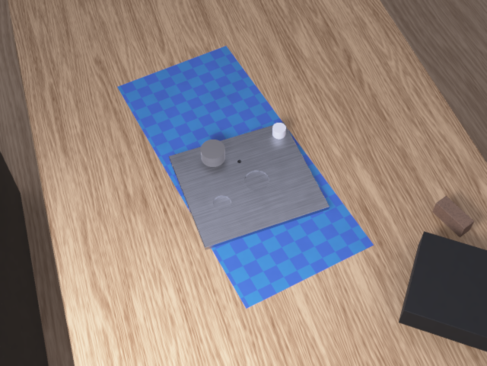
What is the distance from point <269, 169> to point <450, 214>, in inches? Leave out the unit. 12
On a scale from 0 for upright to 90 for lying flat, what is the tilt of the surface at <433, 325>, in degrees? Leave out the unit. 0
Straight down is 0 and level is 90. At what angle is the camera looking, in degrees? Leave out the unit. 35
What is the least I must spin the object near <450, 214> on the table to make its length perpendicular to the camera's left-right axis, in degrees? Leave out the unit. 37
